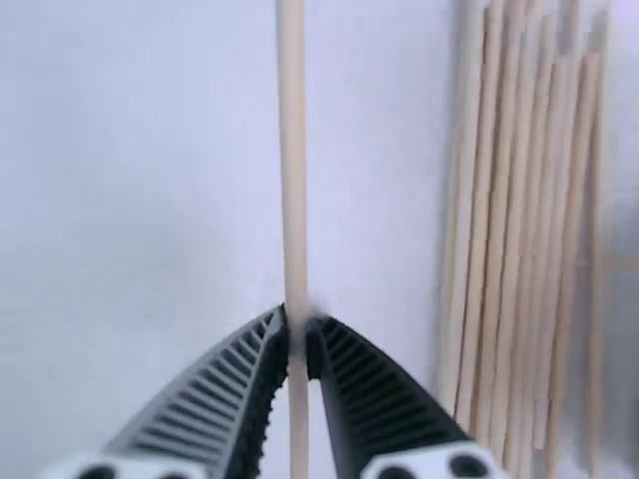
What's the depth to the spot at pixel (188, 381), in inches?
3.8
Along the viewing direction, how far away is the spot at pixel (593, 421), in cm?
18.6
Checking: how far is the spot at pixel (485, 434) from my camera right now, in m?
0.191
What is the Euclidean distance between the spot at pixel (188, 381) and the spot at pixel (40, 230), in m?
0.168
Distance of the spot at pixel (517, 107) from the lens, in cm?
19.7
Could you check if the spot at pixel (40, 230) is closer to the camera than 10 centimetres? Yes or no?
No.
